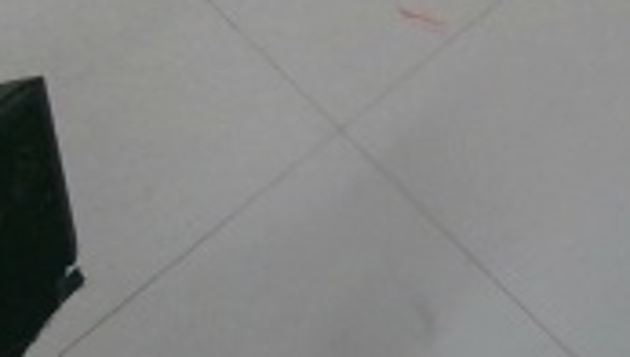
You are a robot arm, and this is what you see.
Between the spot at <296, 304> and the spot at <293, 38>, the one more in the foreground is the spot at <296, 304>.
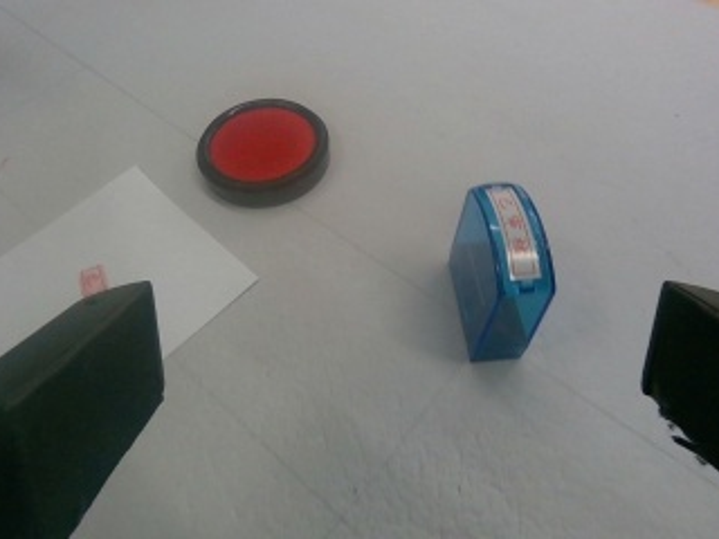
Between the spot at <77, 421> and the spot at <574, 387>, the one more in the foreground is the spot at <77, 421>.
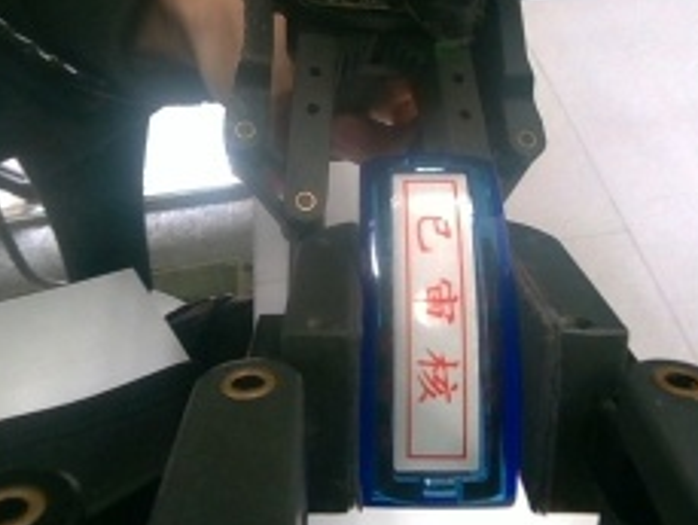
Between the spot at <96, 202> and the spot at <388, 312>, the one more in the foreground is the spot at <388, 312>.
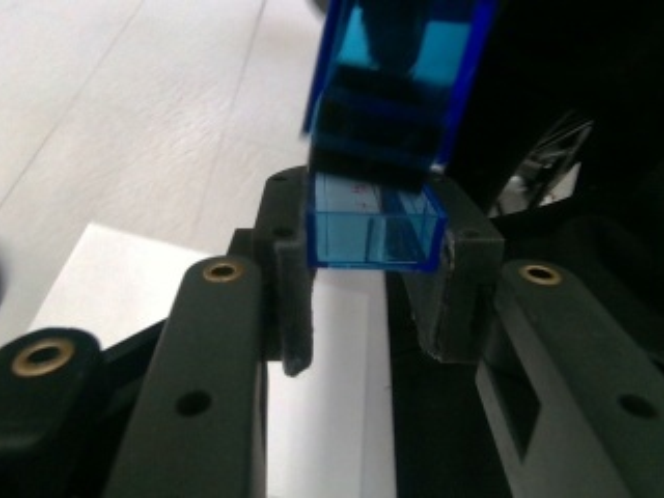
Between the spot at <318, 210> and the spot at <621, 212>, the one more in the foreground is the spot at <318, 210>.
